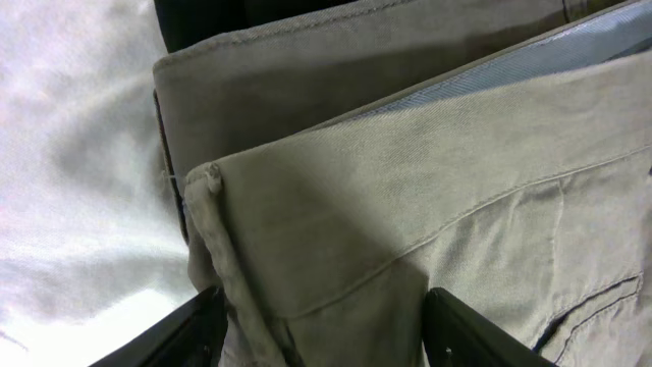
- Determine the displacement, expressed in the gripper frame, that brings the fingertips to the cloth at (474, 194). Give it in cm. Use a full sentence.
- The displacement from the fingertips to the cloth at (474, 194) in the end-effector frame is 4.6 cm to the right, 2.6 cm up and 1.9 cm forward.
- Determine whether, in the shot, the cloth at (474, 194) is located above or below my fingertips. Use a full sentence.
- The cloth at (474, 194) appears above the fingertips in the shot.
